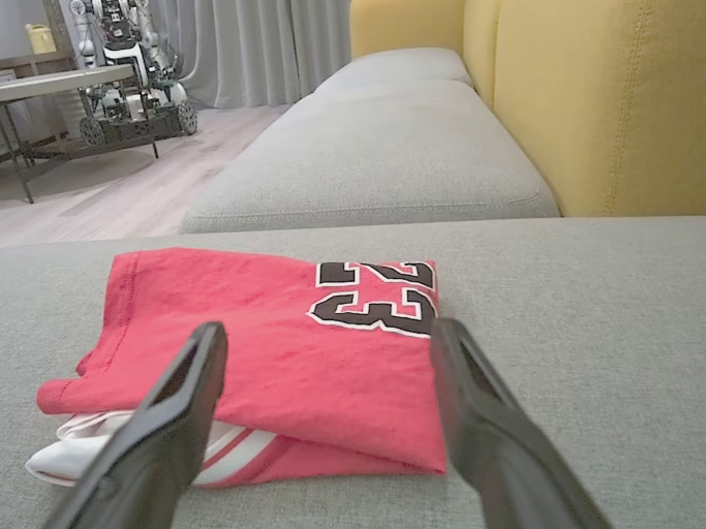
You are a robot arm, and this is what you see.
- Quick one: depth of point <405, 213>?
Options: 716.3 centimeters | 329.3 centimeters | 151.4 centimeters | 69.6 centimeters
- 69.6 centimeters
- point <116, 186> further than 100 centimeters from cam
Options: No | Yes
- Yes
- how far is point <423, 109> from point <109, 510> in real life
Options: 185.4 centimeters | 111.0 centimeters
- 111.0 centimeters
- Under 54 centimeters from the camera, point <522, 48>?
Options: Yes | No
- No
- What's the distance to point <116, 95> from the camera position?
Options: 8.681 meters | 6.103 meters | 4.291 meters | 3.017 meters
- 3.017 meters
